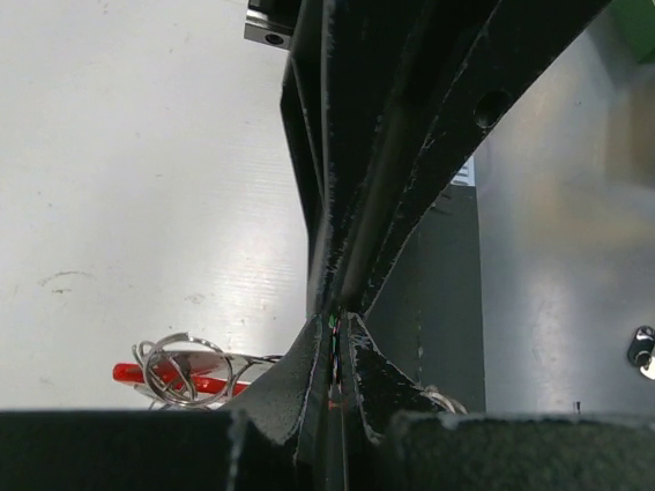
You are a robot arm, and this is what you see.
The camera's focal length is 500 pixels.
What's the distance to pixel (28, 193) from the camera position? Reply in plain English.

Maybe 474 mm.

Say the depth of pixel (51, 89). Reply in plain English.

Depth: 516 mm.

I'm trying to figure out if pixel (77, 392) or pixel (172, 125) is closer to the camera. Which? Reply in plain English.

Closer: pixel (77, 392)

